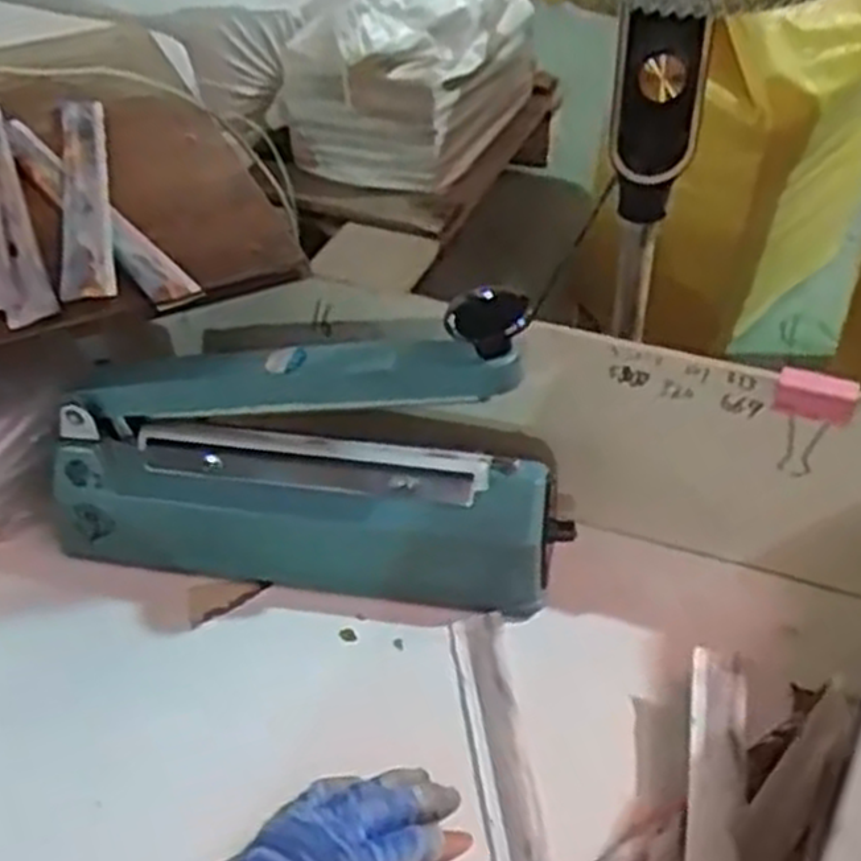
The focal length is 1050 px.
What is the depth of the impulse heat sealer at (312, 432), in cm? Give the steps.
Edge pixels: (57, 536), (548, 461)
Actual span ≈ 28.8 cm
Span in the image = √((548 - 57)² + (536 - 461)²) = 497 px
Depth = focal length · actual span / span in the image = 1050 · 28.8 / 497 = 60.8 cm
